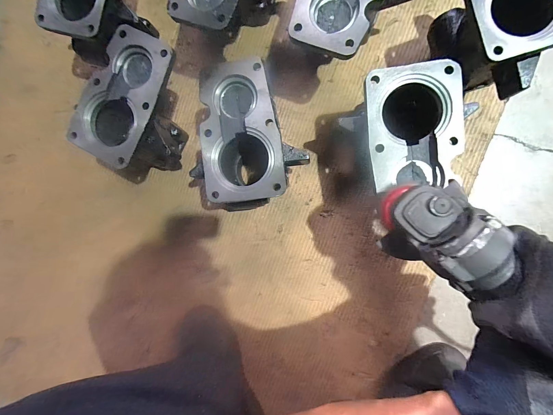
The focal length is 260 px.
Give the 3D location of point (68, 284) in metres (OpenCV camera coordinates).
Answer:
(-0.790, 0.290, 0.974)

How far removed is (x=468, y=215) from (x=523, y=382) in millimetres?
141

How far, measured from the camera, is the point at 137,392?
0.928 feet

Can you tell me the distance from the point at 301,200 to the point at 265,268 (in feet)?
0.464

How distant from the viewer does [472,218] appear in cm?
22.4

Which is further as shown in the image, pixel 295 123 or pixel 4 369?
pixel 4 369

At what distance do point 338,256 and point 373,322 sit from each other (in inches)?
5.08

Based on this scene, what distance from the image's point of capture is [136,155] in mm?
376

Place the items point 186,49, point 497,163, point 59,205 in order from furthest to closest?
point 59,205 > point 186,49 > point 497,163

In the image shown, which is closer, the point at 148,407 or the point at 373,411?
the point at 373,411

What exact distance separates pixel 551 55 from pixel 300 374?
0.674 meters

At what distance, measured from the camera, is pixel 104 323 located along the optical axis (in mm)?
512

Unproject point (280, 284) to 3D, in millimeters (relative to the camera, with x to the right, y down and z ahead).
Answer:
(7, 141, 472)

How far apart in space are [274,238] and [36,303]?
91.1 cm

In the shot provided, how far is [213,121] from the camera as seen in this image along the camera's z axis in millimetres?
353

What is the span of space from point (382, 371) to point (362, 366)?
34 mm

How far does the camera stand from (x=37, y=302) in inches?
33.21

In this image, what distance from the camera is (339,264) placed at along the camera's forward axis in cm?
45.9

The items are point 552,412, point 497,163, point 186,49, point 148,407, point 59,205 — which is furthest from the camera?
point 59,205

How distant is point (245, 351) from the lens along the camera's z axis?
1.564ft

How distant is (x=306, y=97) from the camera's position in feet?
1.517

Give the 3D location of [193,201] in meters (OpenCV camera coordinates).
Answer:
(-0.157, -0.011, 0.489)

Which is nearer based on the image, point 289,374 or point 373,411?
point 373,411
